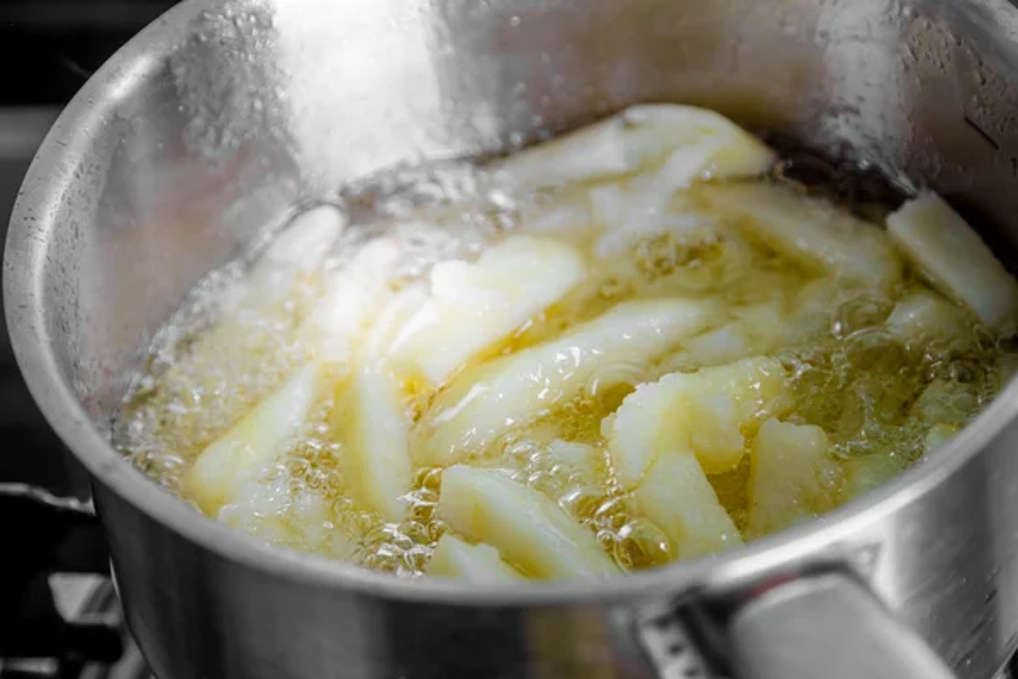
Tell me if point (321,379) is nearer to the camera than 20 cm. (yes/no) no
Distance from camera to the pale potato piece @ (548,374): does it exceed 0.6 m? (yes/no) no
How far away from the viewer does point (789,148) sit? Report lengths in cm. Along the camera's viewing axis, point (789,148) is 41.3 cm out.
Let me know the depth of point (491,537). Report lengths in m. From where the picture was taken, point (491,537) is about 0.320 m away.
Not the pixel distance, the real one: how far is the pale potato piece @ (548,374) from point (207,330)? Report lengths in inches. The 3D distance between the pale potato piece @ (548,374) and point (207,330) comes to 2.8 in.
